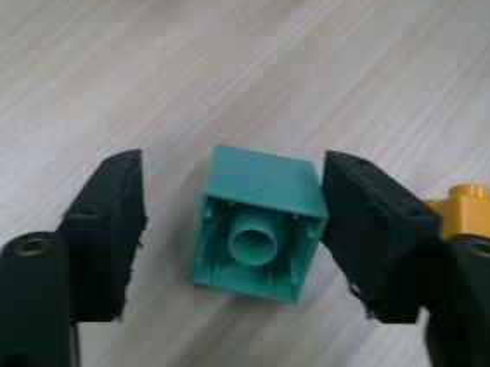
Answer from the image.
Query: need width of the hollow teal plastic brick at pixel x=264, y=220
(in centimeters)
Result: 2.7 cm
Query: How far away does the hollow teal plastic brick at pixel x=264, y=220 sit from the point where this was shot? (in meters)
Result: 0.085 m
